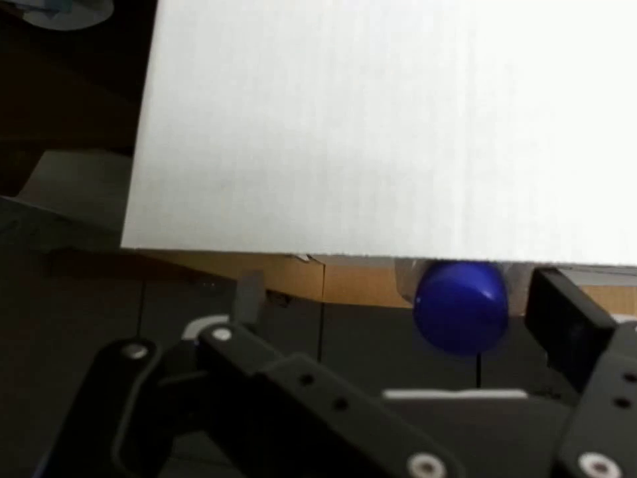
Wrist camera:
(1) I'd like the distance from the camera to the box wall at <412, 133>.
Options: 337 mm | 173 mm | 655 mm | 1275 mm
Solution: 173 mm
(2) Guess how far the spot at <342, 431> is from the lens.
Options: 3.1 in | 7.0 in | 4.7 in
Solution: 3.1 in
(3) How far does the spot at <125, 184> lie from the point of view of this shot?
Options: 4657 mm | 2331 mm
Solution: 2331 mm
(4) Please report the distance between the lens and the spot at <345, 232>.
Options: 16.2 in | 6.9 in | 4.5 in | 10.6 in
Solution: 6.9 in
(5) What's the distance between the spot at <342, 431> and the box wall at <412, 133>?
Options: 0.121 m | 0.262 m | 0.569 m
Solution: 0.121 m
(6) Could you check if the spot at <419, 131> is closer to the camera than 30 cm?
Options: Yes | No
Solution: Yes
